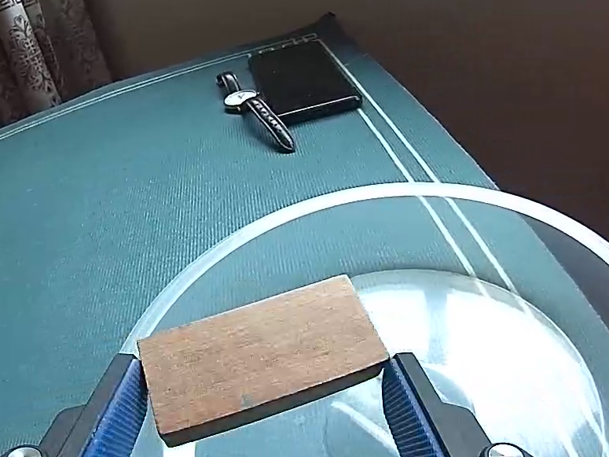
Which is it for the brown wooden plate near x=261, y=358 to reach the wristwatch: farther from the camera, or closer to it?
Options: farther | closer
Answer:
farther
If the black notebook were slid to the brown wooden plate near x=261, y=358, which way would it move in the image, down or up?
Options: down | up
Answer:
down
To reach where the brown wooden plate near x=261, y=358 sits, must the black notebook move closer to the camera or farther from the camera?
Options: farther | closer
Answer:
closer
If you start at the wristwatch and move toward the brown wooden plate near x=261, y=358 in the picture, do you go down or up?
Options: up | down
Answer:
down
